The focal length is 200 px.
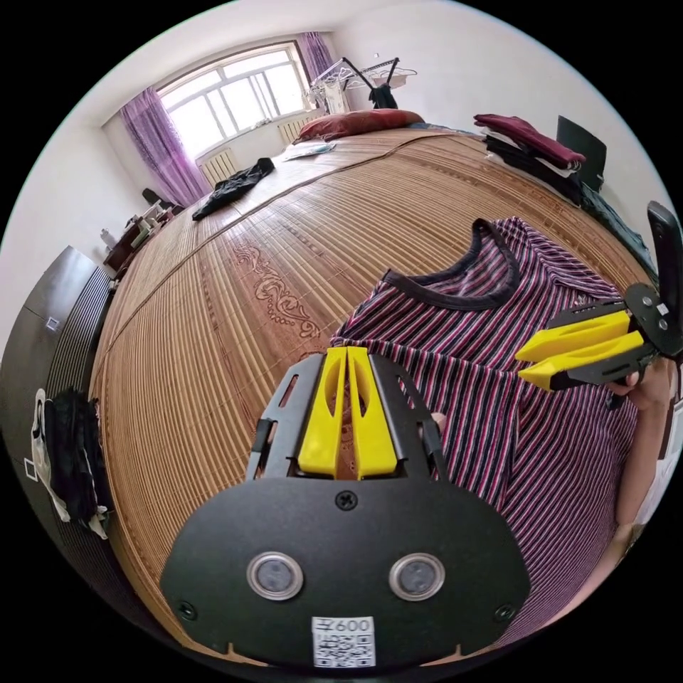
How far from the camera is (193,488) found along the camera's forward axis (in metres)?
0.192

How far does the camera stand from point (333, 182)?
1.513 feet

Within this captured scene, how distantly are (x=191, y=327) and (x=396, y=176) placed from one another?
24.68 inches

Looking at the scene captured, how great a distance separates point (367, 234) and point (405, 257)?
90 mm

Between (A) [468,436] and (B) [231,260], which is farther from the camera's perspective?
(B) [231,260]

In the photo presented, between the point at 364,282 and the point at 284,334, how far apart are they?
134 mm

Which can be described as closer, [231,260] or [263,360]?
[263,360]

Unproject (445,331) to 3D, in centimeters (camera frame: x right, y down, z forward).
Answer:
(11.5, -1.8, 21.3)

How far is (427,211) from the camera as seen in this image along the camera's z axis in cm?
32.6

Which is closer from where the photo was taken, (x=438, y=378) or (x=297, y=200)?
(x=438, y=378)

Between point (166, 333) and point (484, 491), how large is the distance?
0.588m

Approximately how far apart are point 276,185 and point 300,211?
348 mm

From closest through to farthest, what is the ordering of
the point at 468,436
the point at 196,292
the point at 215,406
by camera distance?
the point at 468,436 < the point at 215,406 < the point at 196,292

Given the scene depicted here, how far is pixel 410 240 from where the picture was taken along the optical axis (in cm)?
29.7

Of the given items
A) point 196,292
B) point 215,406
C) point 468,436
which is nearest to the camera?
point 468,436

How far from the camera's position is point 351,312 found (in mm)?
257

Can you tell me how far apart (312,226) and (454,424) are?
416mm

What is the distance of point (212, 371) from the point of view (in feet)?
0.872

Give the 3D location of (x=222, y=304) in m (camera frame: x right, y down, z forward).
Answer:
(-0.227, -0.077, 0.321)

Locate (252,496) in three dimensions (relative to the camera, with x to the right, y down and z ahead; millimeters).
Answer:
(-27, 44, 45)

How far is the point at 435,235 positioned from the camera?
0.293 meters

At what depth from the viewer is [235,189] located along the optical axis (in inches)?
24.39

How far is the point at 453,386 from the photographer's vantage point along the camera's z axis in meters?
0.184
